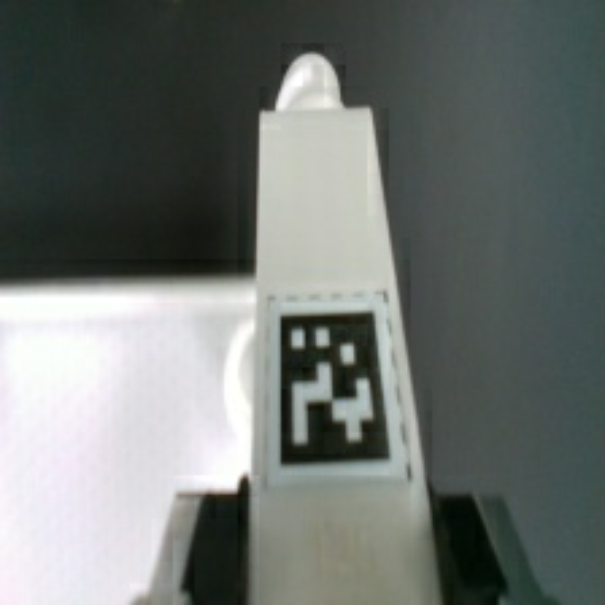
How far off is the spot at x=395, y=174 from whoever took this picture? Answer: 218 mm
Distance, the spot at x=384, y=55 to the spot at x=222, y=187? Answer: 89 mm
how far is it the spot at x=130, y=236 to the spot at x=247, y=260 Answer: 55 mm
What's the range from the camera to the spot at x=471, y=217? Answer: 224 mm
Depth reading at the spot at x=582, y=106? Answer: 230 mm
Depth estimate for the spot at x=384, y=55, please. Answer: 215 mm
